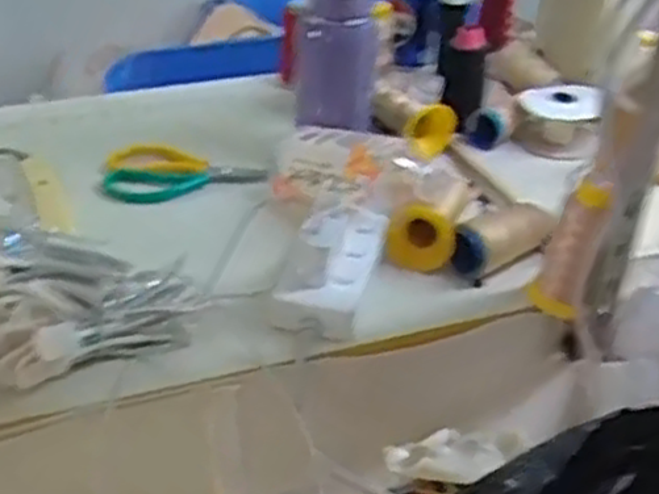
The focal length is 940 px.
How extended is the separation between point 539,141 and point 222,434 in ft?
1.750

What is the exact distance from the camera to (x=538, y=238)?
88.1 centimetres

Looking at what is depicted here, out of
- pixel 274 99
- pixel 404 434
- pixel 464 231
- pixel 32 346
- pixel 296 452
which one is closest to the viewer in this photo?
pixel 32 346

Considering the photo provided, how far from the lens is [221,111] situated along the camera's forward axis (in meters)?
1.122

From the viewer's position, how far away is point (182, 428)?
2.409 ft

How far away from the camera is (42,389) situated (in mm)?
707

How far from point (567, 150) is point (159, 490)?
60.2 centimetres

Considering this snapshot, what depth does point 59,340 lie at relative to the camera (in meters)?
0.717

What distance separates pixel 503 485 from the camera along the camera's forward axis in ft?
1.819

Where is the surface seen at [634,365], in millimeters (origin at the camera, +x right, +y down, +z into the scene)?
(250, 98, 774)

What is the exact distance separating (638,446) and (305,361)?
0.890 ft

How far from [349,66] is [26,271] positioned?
422 millimetres

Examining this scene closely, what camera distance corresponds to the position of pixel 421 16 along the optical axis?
119.5 centimetres

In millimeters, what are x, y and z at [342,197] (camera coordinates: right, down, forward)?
(12, -46, 893)

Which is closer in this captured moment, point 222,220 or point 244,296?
point 244,296

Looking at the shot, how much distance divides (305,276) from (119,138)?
0.373 m

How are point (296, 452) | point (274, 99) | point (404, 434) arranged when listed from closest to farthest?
point (296, 452)
point (404, 434)
point (274, 99)

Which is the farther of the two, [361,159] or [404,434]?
[404,434]

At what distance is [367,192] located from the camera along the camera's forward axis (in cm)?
88.2

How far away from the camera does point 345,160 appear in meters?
0.872

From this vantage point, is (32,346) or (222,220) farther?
(222,220)

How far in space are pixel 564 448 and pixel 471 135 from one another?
22.35 inches

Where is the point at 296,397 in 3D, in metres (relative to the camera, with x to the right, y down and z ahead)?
(-0.026, 0.120, 0.745)
